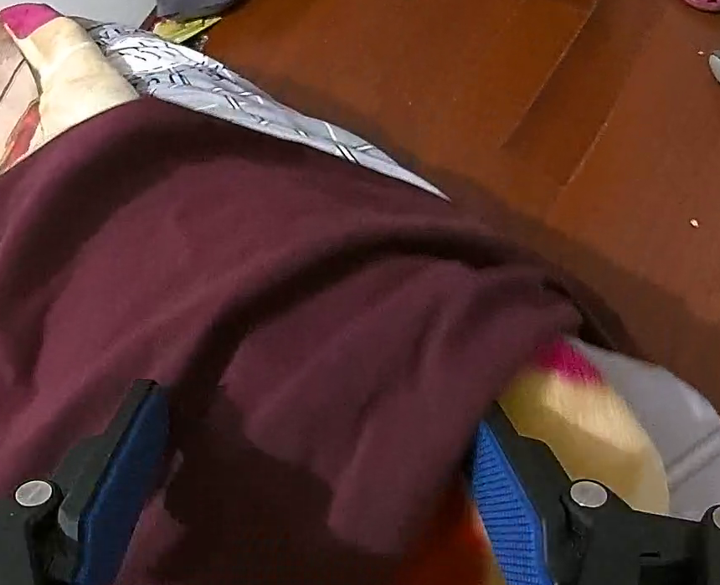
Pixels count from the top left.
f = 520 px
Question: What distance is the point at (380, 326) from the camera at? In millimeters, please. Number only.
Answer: 120

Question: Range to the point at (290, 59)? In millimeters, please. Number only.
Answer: 1022

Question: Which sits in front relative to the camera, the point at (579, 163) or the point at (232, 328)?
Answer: point at (232, 328)

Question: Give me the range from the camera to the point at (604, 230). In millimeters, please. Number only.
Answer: 618

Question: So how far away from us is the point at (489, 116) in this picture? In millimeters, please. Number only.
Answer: 747

